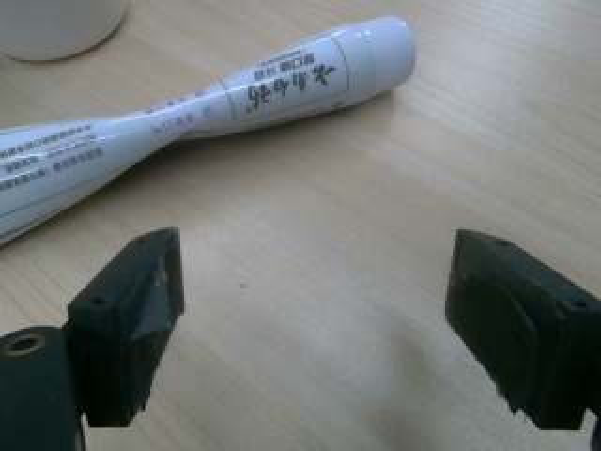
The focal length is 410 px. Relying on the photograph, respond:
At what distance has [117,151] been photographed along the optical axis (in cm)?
12.4

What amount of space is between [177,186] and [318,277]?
0.204 feet

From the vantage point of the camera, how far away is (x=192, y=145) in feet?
0.522

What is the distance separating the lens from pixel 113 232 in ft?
0.458

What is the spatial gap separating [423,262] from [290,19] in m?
0.138

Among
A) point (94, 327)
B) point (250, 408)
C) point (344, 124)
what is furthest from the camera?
point (344, 124)

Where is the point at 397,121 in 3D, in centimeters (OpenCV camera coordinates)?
(3.9, -4.2, 16.8)

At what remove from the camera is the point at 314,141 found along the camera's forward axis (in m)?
0.162

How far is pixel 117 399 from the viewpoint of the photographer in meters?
0.065

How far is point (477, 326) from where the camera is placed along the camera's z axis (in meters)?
0.083

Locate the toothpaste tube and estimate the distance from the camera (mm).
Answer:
[113,136], 123 mm

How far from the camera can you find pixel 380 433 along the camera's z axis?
0.366ft

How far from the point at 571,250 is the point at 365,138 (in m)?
0.081

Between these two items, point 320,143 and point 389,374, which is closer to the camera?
point 389,374

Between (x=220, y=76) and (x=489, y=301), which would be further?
(x=220, y=76)

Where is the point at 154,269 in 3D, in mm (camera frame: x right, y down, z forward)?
(-28, 8, 77)

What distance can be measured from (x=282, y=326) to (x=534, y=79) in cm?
15.4

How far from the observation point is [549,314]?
2.59 inches
